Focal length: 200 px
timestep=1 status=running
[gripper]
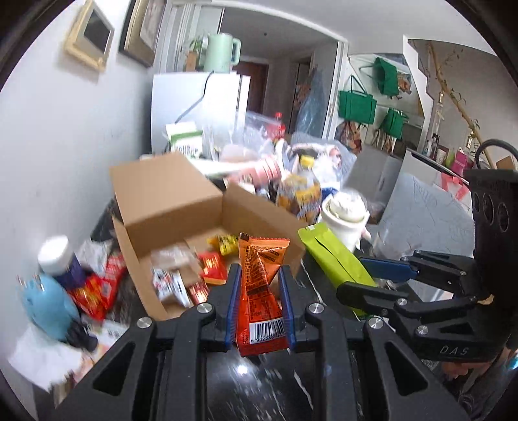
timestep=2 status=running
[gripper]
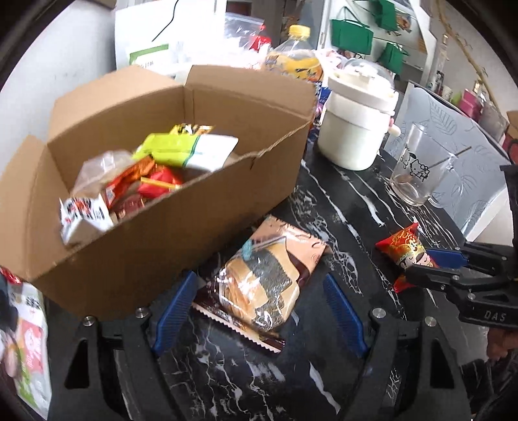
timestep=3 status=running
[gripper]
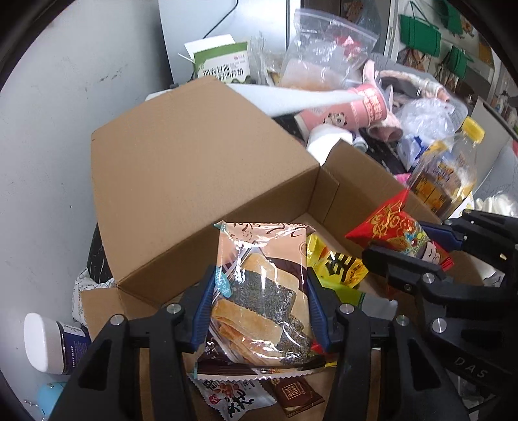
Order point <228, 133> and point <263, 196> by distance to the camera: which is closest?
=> point <263, 196>
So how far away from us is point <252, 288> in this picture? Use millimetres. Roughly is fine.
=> 101
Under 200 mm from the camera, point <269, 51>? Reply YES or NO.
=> NO
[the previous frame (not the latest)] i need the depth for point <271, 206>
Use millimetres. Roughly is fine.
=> 197
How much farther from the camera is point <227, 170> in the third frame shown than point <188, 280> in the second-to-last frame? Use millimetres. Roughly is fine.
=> 86
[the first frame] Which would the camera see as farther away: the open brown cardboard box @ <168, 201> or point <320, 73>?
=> point <320, 73>
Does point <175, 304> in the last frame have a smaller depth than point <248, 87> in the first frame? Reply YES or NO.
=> YES
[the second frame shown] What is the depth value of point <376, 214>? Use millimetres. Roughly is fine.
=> 216
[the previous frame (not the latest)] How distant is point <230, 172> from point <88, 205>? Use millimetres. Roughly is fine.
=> 166
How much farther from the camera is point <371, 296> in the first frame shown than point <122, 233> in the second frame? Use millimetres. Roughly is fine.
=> 36
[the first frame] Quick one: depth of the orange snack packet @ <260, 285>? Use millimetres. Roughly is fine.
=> 112
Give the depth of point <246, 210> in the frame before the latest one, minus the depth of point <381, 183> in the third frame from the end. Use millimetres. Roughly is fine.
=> -1689
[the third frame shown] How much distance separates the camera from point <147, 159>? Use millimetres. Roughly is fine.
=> 185
